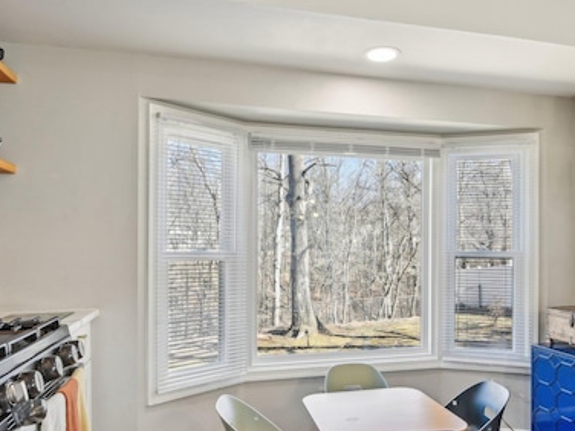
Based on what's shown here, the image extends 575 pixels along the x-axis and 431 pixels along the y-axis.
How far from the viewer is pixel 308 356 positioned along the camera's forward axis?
10.9 feet

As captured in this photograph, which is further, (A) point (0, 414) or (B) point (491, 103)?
(B) point (491, 103)

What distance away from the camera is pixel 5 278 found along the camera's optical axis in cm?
258

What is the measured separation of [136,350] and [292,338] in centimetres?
108

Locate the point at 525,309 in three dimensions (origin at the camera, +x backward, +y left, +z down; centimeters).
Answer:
(-325, -166, 65)

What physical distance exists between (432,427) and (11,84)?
103 inches

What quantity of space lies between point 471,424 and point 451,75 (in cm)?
202

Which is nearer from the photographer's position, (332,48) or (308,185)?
(332,48)

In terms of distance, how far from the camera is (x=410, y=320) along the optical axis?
11.4 feet

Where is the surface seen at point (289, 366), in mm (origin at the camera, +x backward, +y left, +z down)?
(-3206, -21, 1005)

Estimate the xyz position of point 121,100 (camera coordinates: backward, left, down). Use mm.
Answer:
(-2739, 868, -603)

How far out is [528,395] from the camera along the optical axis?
10.6 ft

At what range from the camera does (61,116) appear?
269 centimetres

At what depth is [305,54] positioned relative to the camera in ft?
8.93

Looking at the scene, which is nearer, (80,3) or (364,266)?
(80,3)

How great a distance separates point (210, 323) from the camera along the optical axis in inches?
119

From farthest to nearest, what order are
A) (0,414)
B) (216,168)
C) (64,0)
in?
1. (216,168)
2. (64,0)
3. (0,414)

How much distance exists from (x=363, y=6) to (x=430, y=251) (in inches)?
70.5

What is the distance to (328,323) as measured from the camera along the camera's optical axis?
3386mm

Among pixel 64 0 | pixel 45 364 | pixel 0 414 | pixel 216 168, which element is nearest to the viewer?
pixel 0 414

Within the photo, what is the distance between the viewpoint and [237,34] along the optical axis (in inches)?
98.3

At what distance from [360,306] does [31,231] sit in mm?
2069

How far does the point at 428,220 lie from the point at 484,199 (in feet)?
1.37
